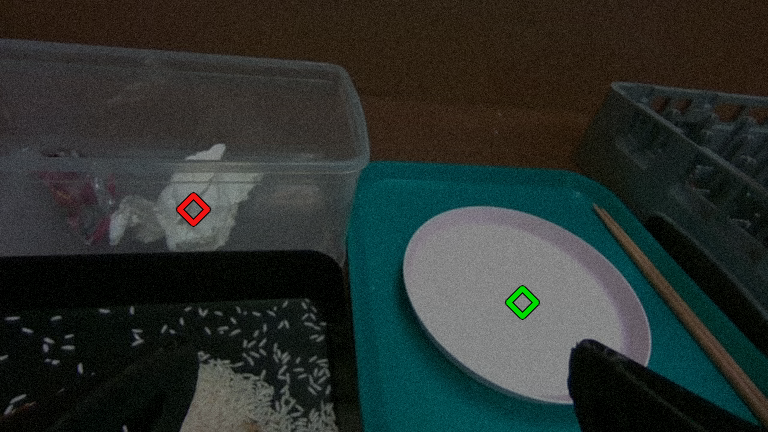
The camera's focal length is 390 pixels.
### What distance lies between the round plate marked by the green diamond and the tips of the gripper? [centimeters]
24.7

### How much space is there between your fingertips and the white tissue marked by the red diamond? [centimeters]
20.5

